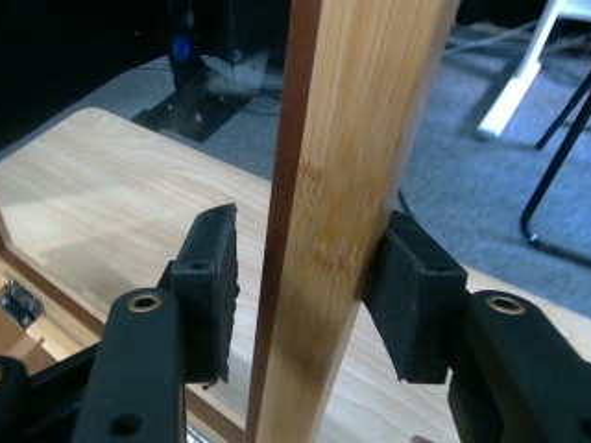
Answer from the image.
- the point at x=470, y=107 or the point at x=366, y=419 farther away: the point at x=470, y=107
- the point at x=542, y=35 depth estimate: 1.3 metres
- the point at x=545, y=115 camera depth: 1.4 metres
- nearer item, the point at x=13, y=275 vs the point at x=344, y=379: the point at x=13, y=275
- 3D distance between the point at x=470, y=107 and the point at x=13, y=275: 1.5 metres
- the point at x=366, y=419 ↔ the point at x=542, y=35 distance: 1.5 metres
